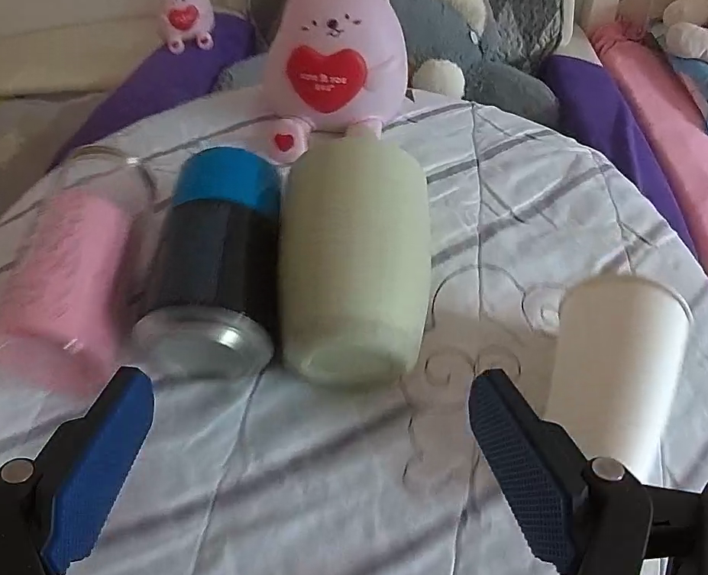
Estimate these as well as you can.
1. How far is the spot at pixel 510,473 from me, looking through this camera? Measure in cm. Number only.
9.2
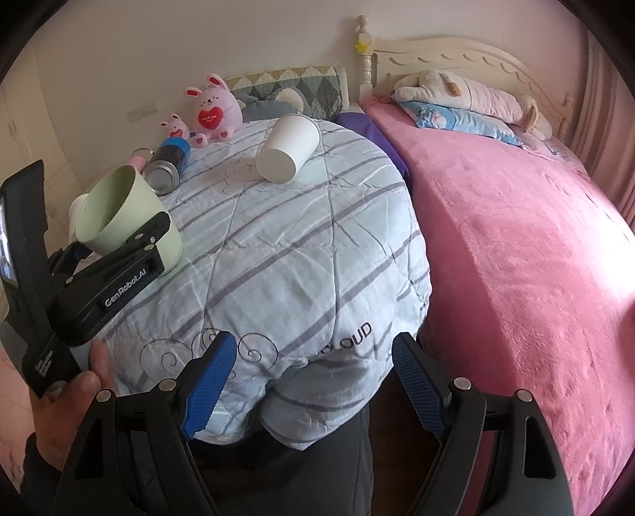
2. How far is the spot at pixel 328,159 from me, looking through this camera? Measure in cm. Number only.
32.8
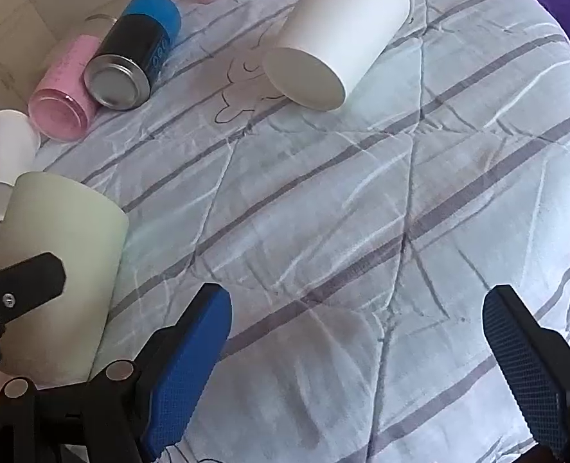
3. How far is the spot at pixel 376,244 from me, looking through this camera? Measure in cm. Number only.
17.1
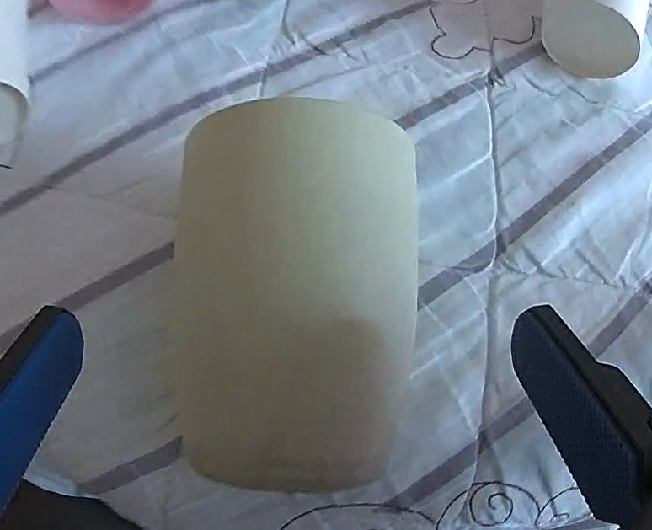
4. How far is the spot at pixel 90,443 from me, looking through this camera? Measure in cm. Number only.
17.5
